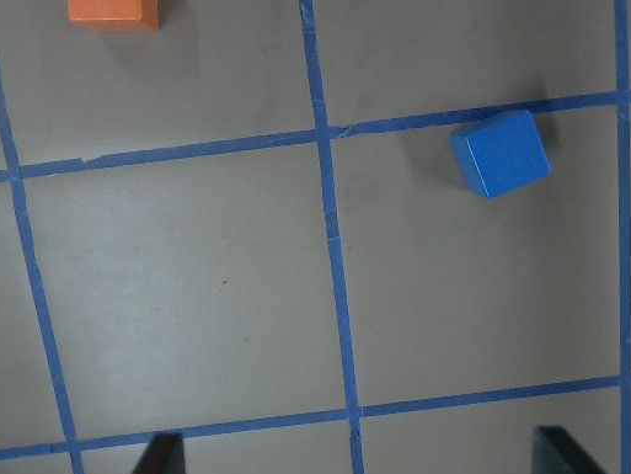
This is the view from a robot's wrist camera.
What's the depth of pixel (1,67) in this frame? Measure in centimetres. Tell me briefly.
From where the picture was taken, pixel (1,67) is about 43.4 cm away.
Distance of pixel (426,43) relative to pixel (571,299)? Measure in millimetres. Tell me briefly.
Going straight from pixel (571,299) to pixel (426,43) covers 241 mm.
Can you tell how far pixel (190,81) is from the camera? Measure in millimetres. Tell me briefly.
Relative to the camera, pixel (190,81) sits at a depth of 439 mm.
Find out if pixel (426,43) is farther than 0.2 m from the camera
Yep.
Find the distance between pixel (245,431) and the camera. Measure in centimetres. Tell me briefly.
Pixel (245,431) appears at a camera distance of 49.6 cm.
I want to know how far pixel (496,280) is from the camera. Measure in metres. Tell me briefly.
The z-distance from the camera to pixel (496,280) is 0.474 m.
